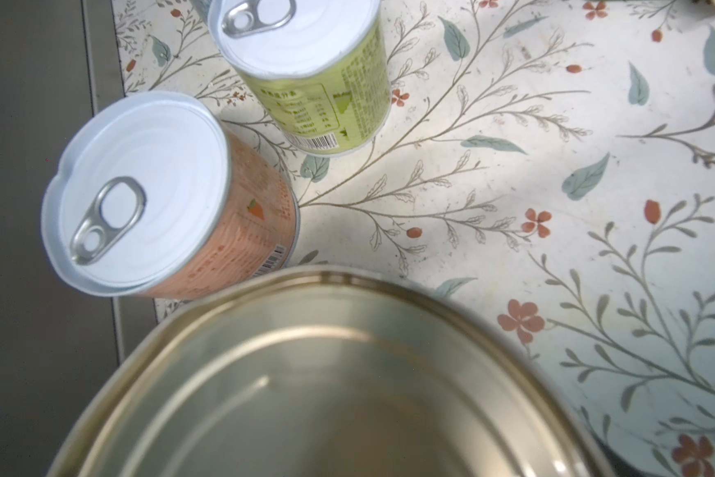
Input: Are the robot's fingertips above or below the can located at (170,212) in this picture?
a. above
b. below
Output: b
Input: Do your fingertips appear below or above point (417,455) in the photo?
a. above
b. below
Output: a
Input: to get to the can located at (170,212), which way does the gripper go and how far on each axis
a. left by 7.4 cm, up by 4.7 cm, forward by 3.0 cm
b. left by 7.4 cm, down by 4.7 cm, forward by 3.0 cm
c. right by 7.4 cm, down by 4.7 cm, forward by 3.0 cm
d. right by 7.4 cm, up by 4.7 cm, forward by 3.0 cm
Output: a
